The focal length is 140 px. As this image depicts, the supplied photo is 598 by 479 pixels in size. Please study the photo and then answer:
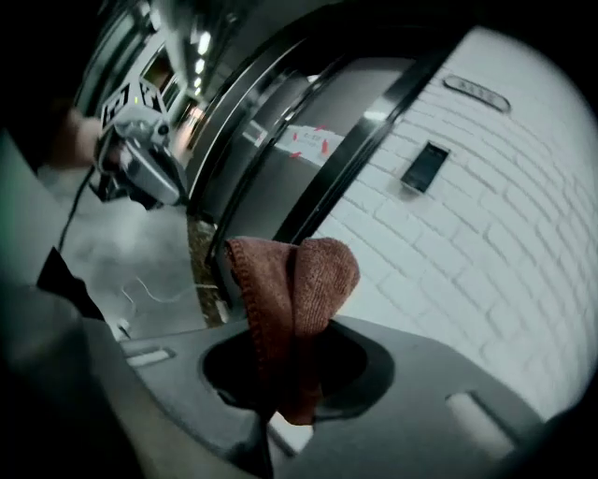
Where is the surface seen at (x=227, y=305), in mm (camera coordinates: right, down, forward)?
(-638, 588, 1105)

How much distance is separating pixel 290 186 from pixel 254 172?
0.51 meters

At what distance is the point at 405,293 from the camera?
0.27 m

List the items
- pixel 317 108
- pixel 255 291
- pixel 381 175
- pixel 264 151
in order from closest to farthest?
pixel 255 291, pixel 381 175, pixel 317 108, pixel 264 151

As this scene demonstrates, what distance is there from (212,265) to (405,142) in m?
1.67

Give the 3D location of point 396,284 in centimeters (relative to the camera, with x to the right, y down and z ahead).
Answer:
(22.6, 10.7, 28.4)

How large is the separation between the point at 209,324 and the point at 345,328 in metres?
1.23

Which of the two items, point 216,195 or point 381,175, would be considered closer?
point 381,175

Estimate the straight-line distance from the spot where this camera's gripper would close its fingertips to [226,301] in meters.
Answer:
1.29

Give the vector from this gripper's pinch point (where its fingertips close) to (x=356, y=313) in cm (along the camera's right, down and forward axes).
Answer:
(15.5, 14.2, 22.2)

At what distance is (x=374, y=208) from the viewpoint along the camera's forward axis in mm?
339

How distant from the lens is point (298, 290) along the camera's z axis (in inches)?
2.95

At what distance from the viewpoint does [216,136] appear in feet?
5.25

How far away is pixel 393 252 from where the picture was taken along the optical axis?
299 millimetres

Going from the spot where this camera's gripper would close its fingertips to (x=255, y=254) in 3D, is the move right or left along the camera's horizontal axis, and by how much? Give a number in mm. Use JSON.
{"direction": "left", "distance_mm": 18}

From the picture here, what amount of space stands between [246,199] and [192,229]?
3.713 ft

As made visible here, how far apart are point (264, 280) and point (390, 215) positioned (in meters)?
0.35

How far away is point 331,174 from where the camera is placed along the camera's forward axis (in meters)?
0.39

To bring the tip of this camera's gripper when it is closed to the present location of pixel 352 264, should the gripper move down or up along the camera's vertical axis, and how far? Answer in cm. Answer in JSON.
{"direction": "up", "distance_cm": 3.9}

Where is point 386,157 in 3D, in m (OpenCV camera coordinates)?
(0.244, -0.229, 0.329)

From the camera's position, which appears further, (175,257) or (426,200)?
(175,257)

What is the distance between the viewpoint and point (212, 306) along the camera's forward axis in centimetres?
101.3

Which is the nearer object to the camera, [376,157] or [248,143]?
[376,157]

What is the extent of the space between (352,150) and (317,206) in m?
0.19

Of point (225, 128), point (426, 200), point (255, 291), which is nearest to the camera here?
point (255, 291)

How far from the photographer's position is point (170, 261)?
1.07 metres

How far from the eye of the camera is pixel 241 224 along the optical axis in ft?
3.69
